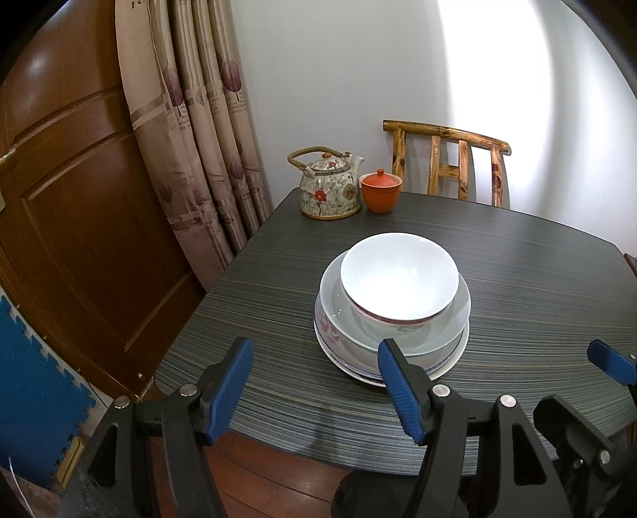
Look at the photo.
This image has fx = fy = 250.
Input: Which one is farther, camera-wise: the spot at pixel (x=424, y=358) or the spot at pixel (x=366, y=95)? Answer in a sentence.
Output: Comparing how far the spot at pixel (x=424, y=358) and the spot at pixel (x=366, y=95) are from the camera, the farther is the spot at pixel (x=366, y=95).
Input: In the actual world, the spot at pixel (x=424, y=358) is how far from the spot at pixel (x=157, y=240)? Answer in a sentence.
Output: Going straight from the spot at pixel (x=424, y=358) to the spot at pixel (x=157, y=240) covers 85.5cm.
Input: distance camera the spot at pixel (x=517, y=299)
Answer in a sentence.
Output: The camera is separated from the spot at pixel (x=517, y=299) by 27.5cm.
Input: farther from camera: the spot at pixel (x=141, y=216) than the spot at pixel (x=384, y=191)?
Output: Yes.
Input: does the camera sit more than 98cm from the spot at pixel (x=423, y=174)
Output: No.
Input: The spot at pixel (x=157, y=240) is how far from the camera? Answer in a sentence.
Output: From the lens, the spot at pixel (x=157, y=240) is about 72.3cm away.
